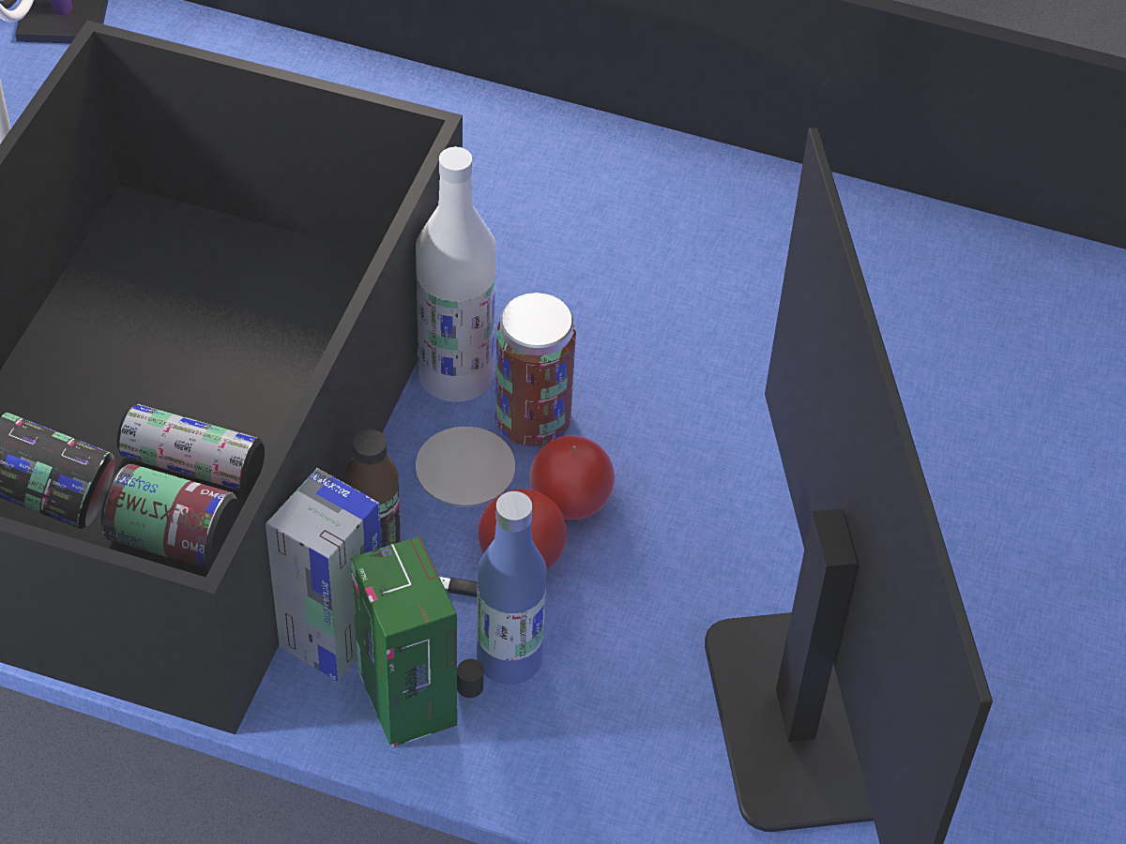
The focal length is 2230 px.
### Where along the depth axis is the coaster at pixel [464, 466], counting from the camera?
About 2.18 m.

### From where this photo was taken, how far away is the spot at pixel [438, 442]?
About 2.20 m.

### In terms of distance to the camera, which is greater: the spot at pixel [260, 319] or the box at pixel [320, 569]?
The spot at pixel [260, 319].

